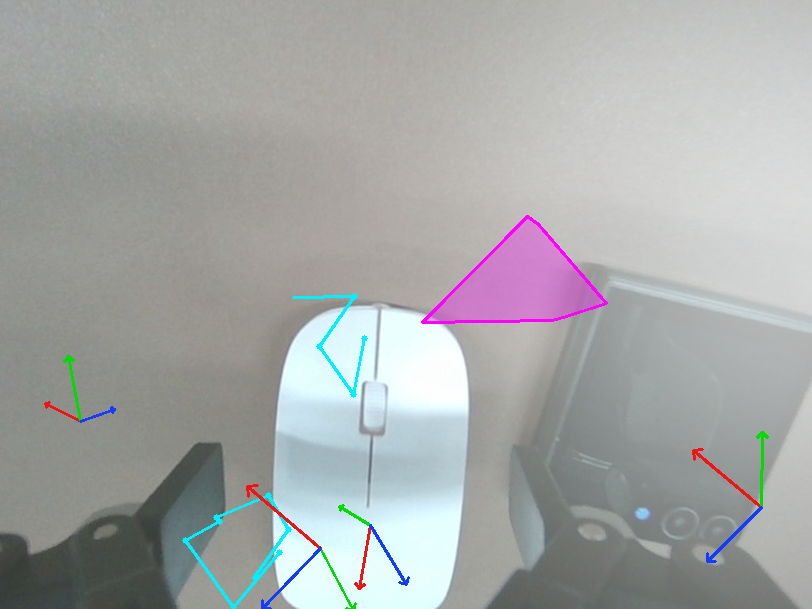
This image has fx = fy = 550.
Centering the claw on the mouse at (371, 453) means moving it 0.1 inches to the right and 0.5 inches up.
